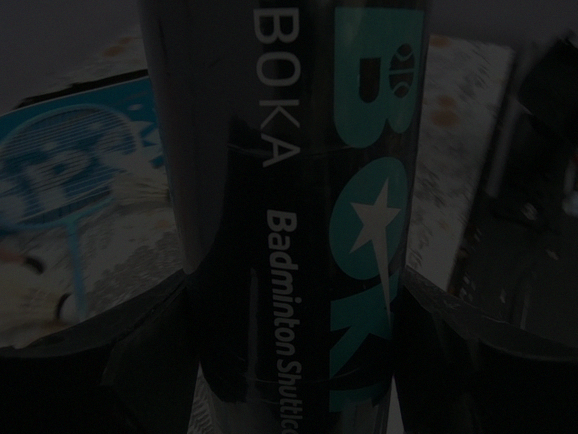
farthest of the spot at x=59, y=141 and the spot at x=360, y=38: the spot at x=59, y=141
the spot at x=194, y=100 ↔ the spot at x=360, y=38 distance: 3.2 cm
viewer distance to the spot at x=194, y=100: 7.3 cm
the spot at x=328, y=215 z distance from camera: 7.6 cm
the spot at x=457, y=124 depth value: 53.1 cm
